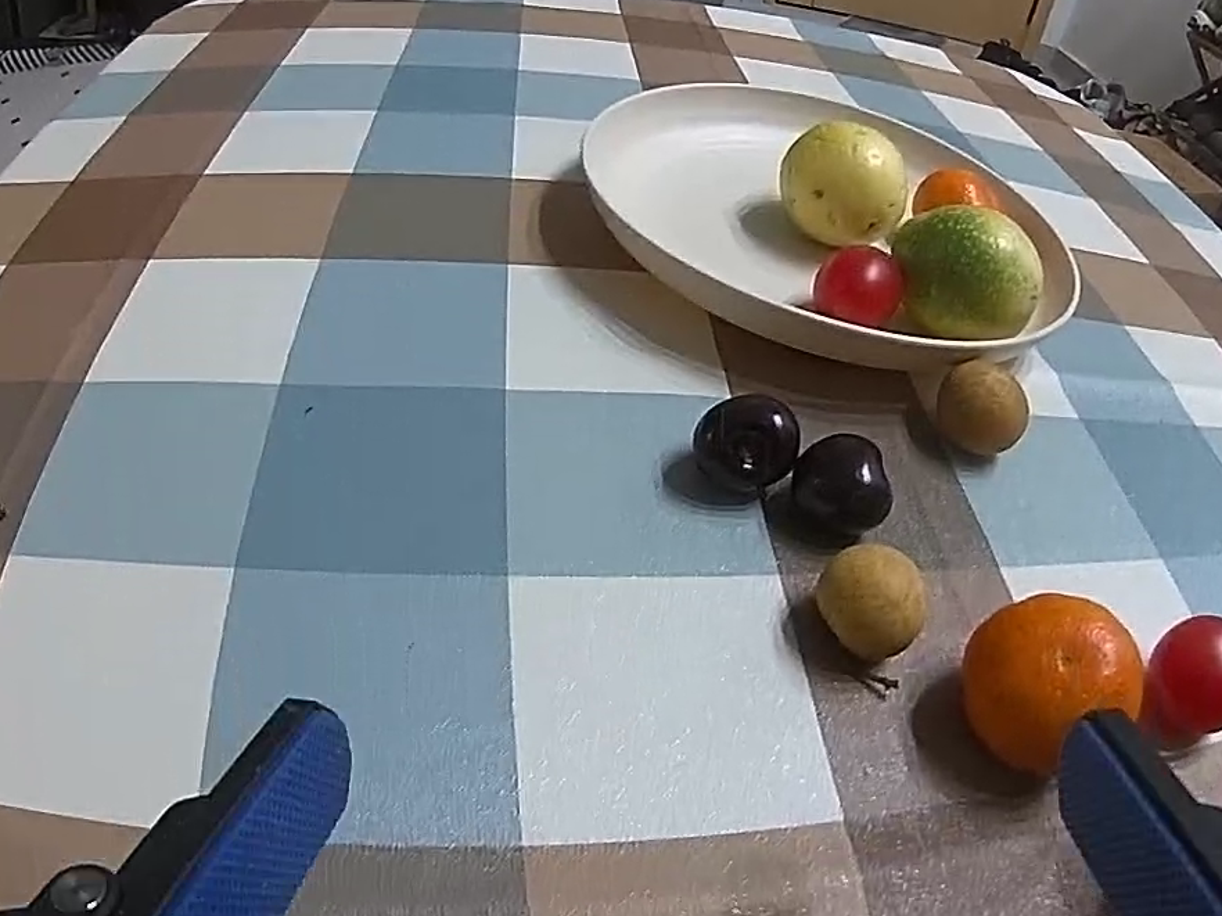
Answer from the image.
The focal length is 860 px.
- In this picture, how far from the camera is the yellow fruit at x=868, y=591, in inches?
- I'd say 7.2 inches.
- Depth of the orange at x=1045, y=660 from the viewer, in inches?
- It's roughly 6.4 inches from the lens.
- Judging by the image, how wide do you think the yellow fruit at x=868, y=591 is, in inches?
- About 0.9 inches across.
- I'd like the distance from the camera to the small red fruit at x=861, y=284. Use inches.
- Looks like 10.4 inches.
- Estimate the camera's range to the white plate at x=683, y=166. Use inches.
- 13.4 inches from the camera.
